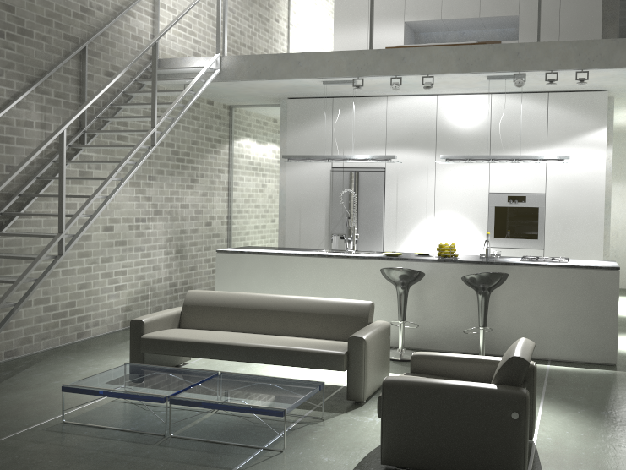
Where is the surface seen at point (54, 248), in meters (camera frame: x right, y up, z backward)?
(-2.64, -0.14, -7.76)

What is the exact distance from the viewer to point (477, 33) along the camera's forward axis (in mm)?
12362

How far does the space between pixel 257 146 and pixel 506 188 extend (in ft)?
12.6

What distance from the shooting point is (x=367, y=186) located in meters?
10.0

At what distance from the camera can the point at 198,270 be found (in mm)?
10663

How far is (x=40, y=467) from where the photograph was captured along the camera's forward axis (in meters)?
4.39

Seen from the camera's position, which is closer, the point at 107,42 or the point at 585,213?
the point at 107,42

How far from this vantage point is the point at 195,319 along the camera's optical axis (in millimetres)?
6901

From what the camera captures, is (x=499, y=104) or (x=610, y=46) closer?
(x=610, y=46)

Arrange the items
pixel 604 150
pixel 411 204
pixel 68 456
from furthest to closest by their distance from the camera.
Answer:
pixel 411 204
pixel 604 150
pixel 68 456

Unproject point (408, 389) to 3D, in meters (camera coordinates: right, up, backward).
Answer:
(0.55, -0.89, -4.32)

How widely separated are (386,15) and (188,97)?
12.5 feet

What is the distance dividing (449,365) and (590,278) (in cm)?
301

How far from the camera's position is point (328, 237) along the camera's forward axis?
1029 centimetres

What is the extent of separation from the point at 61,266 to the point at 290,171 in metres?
3.65

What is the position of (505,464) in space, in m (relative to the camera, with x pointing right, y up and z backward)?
(1.07, -1.27, -4.14)

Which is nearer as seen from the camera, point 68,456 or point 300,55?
point 68,456

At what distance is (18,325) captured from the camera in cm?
731

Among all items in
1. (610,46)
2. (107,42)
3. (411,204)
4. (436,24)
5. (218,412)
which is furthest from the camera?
(436,24)

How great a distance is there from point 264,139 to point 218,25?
2.50m

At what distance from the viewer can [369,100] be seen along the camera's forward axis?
32.9 feet

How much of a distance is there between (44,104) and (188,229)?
3.24 metres

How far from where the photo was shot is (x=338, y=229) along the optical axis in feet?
33.4
